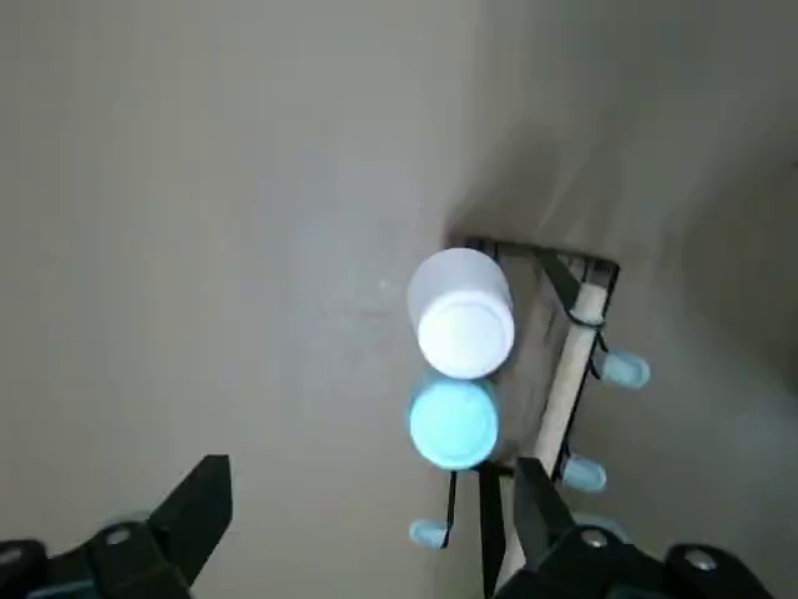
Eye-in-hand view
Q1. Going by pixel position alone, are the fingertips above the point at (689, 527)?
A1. yes

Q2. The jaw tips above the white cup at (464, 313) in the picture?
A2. no

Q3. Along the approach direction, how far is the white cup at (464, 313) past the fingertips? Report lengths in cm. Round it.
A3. ~13cm

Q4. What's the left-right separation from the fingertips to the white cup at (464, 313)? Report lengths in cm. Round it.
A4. right by 4cm

